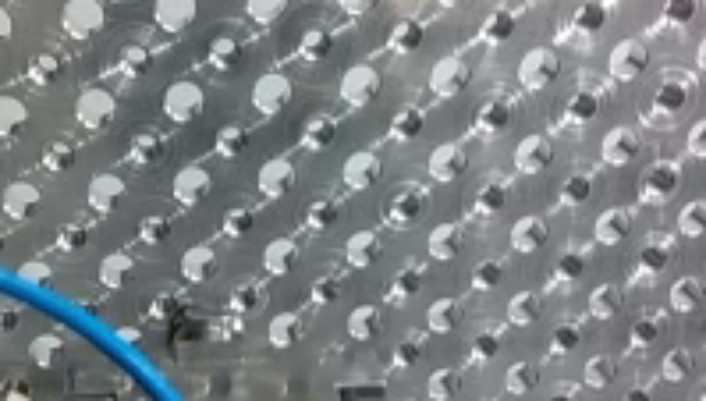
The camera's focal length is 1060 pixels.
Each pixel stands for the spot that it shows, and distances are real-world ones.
the point at (505,19) to the point at (462,19) dist: 1.0 cm
viewer distance to the point at (37,129): 23.8 cm
measured depth of the point at (193,328): 25.9 cm
the point at (388,30) distance from the point at (193,328): 8.4 cm
